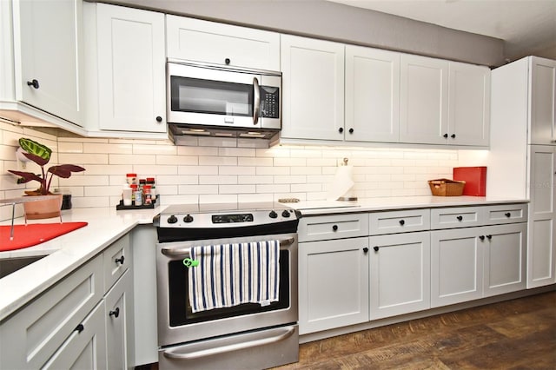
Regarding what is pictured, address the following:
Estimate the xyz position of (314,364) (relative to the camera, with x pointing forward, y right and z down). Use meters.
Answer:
(1.63, 0.23, 1.13)

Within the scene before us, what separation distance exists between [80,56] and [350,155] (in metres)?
2.16

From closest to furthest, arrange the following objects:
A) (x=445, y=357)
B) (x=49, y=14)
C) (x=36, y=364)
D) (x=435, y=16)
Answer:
(x=36, y=364) → (x=49, y=14) → (x=445, y=357) → (x=435, y=16)

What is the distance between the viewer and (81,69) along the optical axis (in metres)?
1.53

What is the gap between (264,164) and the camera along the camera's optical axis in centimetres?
226

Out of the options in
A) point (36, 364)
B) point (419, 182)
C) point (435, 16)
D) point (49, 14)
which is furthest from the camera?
point (419, 182)

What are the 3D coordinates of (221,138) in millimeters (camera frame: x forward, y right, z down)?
(2135, -470, -384)

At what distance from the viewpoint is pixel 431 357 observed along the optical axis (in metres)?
1.69

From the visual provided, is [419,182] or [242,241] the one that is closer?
[242,241]

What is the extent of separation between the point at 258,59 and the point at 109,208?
1530mm

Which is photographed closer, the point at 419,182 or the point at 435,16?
the point at 435,16

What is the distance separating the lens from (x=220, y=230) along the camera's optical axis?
1502mm

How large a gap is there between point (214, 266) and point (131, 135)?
1.01 metres

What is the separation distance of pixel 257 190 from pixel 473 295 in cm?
204

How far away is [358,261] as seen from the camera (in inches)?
73.7

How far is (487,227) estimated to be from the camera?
223cm

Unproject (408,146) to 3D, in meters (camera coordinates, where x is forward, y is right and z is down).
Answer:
(2.32, 1.17, -0.35)

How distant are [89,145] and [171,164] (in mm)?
576

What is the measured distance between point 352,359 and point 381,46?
2.37 m

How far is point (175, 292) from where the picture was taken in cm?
147

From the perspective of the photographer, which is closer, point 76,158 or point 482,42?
point 76,158

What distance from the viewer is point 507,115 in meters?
2.45

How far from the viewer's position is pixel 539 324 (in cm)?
204
